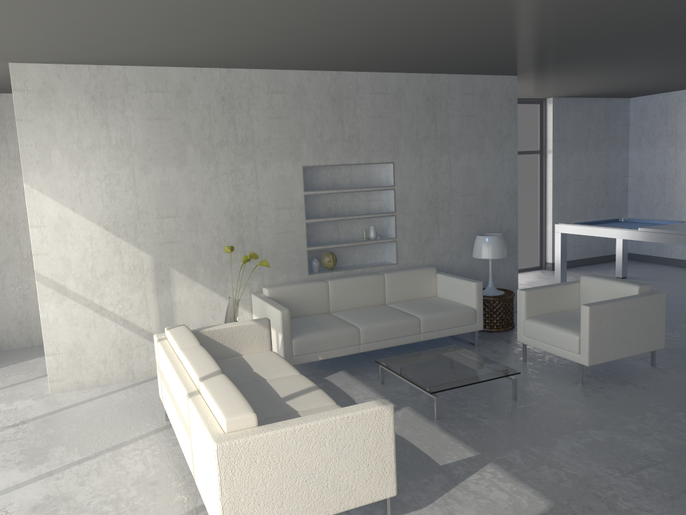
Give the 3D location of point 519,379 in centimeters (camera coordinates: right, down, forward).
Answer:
(133, 92, 447)

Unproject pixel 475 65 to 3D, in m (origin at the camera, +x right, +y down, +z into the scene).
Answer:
(1.20, -1.74, 5.37)

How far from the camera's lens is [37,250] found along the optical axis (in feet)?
14.8

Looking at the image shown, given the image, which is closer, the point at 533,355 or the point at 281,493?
the point at 281,493

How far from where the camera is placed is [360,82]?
544 centimetres

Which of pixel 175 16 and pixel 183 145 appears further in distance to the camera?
pixel 183 145

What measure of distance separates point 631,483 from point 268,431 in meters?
1.89

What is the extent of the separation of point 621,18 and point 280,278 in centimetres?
328

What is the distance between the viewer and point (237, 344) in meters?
4.16

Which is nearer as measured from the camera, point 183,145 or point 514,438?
point 514,438

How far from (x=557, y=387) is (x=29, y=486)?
3.43 meters

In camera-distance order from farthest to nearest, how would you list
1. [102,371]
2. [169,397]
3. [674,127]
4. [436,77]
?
[674,127], [436,77], [102,371], [169,397]

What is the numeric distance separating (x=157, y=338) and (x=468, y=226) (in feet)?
11.3

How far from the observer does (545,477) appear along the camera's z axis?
121 inches

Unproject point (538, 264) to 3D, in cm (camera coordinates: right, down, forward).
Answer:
(295, 11, 894)

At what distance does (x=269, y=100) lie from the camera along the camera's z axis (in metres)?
5.11

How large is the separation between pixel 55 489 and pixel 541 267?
7408 mm

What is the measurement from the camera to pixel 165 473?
331 cm

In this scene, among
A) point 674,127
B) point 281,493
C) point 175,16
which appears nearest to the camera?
point 281,493

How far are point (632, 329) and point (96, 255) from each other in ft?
13.5

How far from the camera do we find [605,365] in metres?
4.70

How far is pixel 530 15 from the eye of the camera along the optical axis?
362cm

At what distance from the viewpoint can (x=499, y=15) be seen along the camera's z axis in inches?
141
